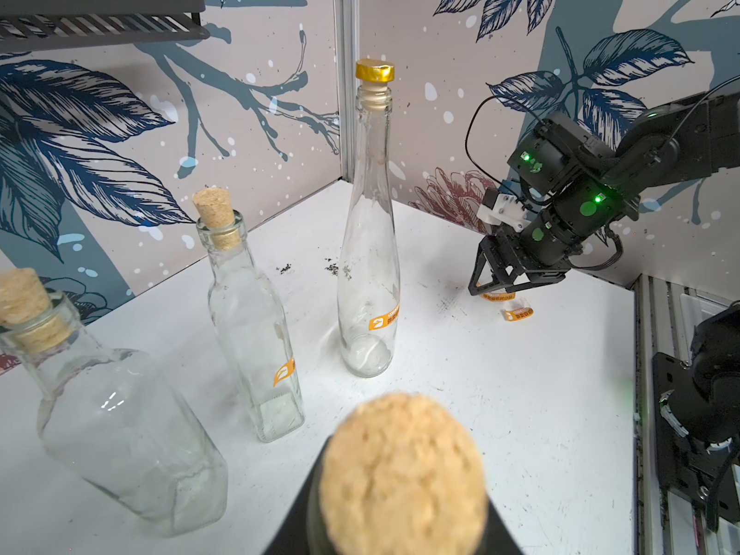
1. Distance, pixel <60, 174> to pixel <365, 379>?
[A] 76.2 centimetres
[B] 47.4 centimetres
B
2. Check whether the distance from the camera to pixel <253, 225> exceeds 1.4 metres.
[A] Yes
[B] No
B
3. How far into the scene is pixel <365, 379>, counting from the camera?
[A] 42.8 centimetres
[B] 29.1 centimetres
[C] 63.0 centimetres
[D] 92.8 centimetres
A
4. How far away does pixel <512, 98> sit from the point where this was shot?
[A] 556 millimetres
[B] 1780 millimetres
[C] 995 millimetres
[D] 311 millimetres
A
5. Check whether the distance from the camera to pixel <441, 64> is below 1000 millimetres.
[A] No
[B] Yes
B
